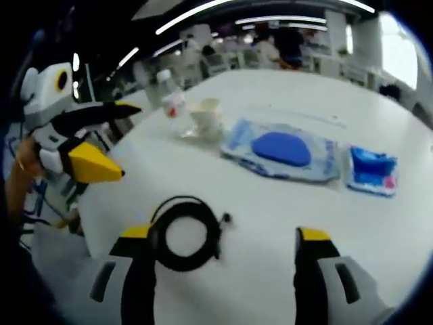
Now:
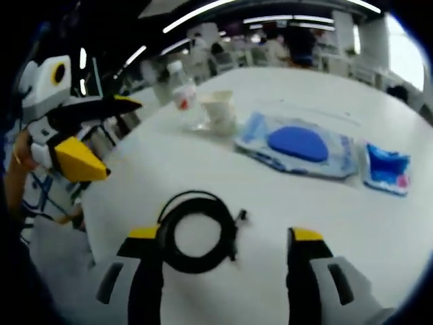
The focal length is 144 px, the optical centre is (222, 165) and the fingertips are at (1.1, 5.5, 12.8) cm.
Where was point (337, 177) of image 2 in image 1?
[319, 180]
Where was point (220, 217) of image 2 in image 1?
[206, 219]
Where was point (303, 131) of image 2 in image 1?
[287, 137]
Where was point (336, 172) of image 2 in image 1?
[318, 176]
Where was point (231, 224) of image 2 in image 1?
[215, 226]
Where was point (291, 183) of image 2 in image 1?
[274, 188]
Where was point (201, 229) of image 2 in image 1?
[190, 230]
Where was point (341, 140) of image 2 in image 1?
[325, 144]
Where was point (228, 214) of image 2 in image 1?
[213, 217]
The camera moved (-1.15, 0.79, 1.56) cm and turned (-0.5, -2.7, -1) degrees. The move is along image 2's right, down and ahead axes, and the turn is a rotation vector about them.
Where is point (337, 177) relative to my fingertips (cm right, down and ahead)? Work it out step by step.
Match in image 1: (319, 180)
Lens distortion: too large to triangulate
Depth by eye ≈ 15.7 cm
Right of the camera ≈ 16.4 cm
Down from the camera ≈ 1.7 cm
From the fingertips = (right, down, depth) - fingertips = (16.4, 1.7, 15.7) - (1.1, 5.5, 12.8) = (15.3, -3.8, 2.9) cm
If I closed now, would that point be between the fingertips? no
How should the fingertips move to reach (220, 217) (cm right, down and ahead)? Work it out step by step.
Match in image 1: (206, 219)
Lens distortion: small
With the camera's turn undone = (206, 219) rotated by (0.5, 2.7, 1) degrees = (212, 217)
Shift in x = 212 - 220 = -8 px, too small to triangulate
Depth by eye ≈ 17.0 cm
Right of the camera ≈ -0.3 cm
Down from the camera ≈ 6.4 cm
From the fingertips = (right, down, depth) - fingertips = (-0.3, 6.4, 17.0) - (1.1, 5.5, 12.8) = (-1.4, 0.9, 4.2) cm
If I closed now, would that point be between the fingertips? no
